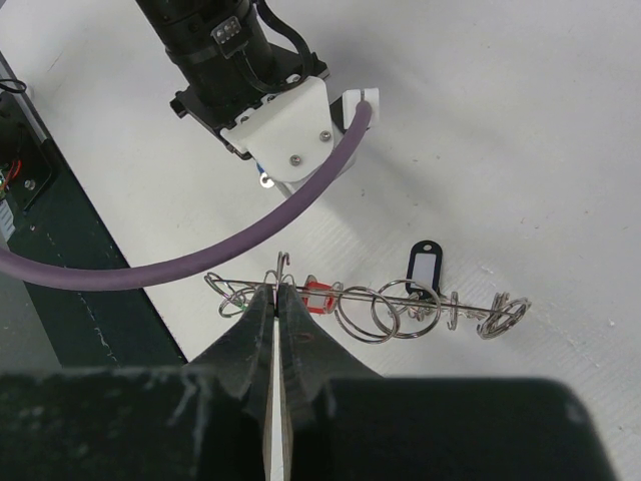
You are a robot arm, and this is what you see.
Input: Give me the depth of point x=138, y=155. [cm] Format: JSON
Output: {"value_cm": 46}
Input: Give me the depth of point x=159, y=18. [cm] Format: JSON
Output: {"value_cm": 22}
Input: Give me the depth of point x=347, y=358. [cm] Format: JSON
Output: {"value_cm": 9}
